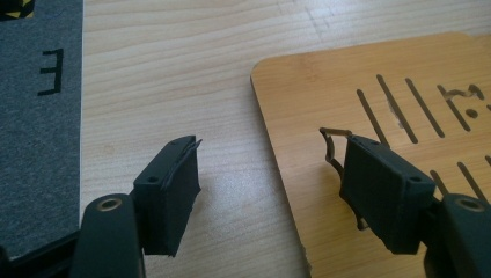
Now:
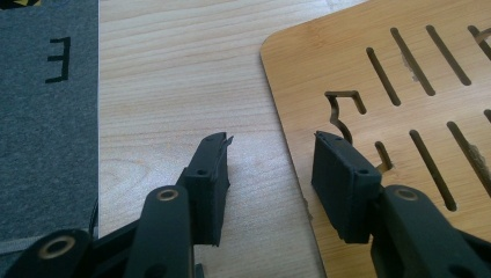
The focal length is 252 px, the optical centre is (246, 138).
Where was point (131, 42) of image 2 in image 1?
[115, 76]
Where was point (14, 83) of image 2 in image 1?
[5, 97]
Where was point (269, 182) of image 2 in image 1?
[257, 226]
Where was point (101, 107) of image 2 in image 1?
[83, 147]
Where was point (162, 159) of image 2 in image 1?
hidden
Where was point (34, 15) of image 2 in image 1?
[26, 27]
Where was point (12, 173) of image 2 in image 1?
[2, 188]
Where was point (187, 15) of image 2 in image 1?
[173, 46]
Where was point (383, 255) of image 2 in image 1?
on the gripper
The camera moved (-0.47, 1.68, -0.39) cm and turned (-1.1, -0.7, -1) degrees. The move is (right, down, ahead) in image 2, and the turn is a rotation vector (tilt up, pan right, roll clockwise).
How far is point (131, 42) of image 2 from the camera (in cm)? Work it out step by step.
In image 1: (115, 76)
Lens distortion: small
With the camera's turn undone = (115, 76) rotated by (1.1, 0.7, 1) degrees = (119, 69)
Shift in y = 69 - 42 = 27 px
Pixels from centre = 69 - 138 = -69 px
Depth = (focal length * move down - pixels from centre * move ahead) / shift = (252 * 1.68 - (-69) * (-0.39)) / 27 = (423.36 - 26.91) / 27 = 396.45 / 27 = 14.7 cm
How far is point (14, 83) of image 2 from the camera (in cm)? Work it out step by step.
In image 1: (5, 97)
Lens distortion: small
With the camera's turn undone = (5, 97) rotated by (1.1, 0.7, 1) degrees = (11, 88)
Shift in y = 88 - 83 = 5 px, too small to triangulate
Depth by eye: about 84.7 cm
